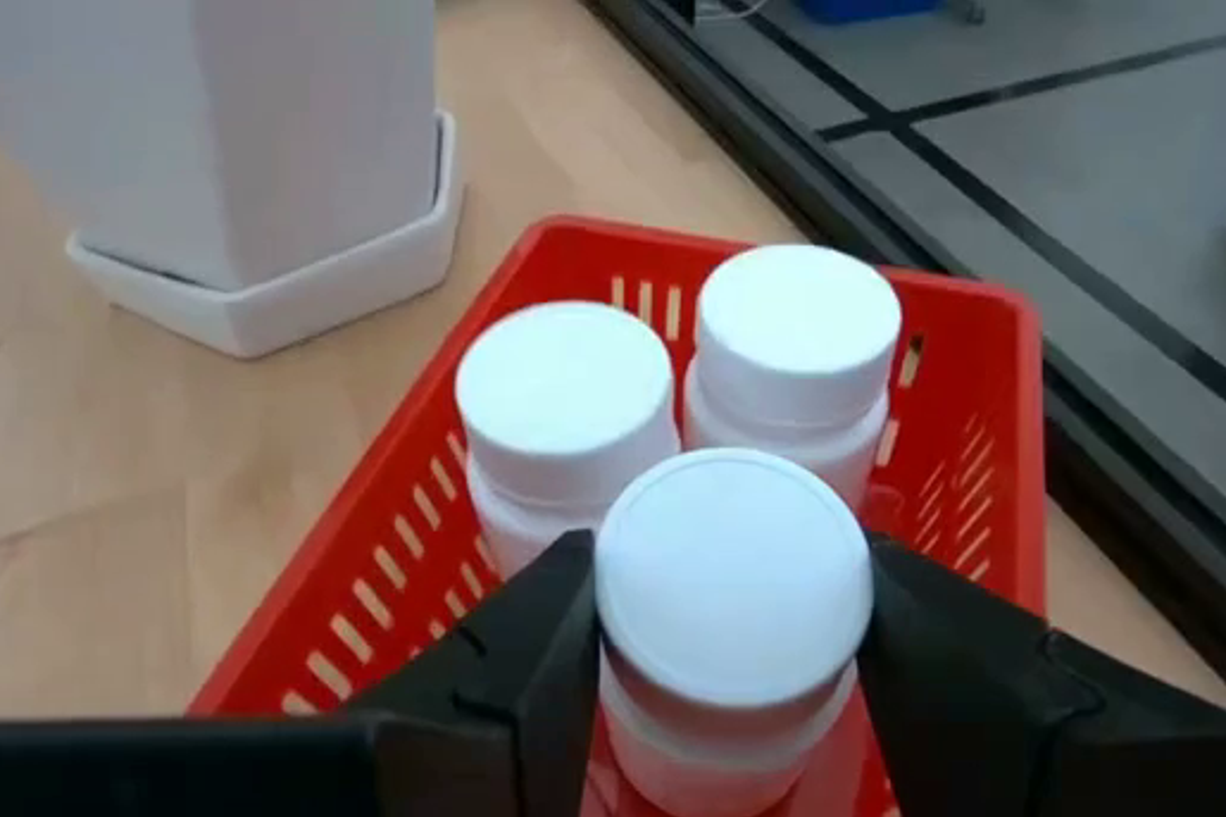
> Which is closest to the camera between the bottle at pixel x=565, y=375 and the round cap at pixel x=729, y=544?
the round cap
> need width of the round cap at pixel x=729, y=544
around 3.4 centimetres
> What's the distance between the round cap at pixel x=729, y=544 and the bottle at pixel x=565, y=375?
around 4.4 centimetres
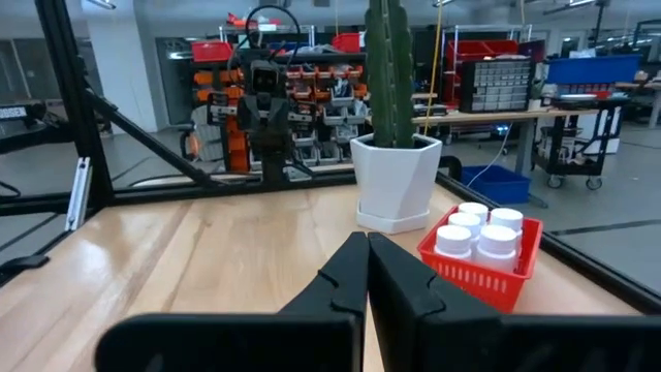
> Which is closest to the camera between the cactus at pixel x=386, y=22 and the bottle at pixel x=452, y=236?
the bottle
> need width of the bottle at pixel x=452, y=236
around 3.4 centimetres
> What's the distance between the red basket at pixel x=494, y=285 and the bottle at pixel x=452, y=236?
around 6.2 centimetres
